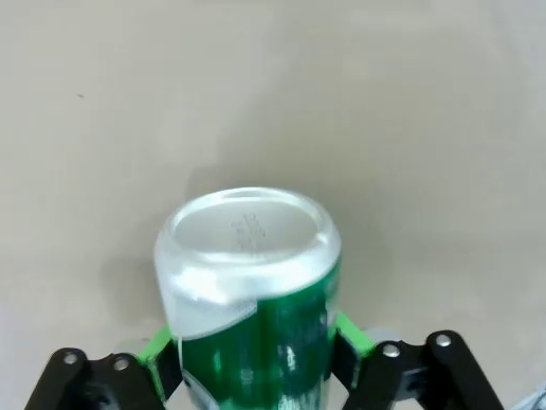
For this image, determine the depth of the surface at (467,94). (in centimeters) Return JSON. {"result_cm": 12.3}
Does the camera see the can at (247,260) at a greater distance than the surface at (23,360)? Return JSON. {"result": false}
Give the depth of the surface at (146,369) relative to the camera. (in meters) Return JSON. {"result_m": 0.098}
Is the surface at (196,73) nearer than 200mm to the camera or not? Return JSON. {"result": true}
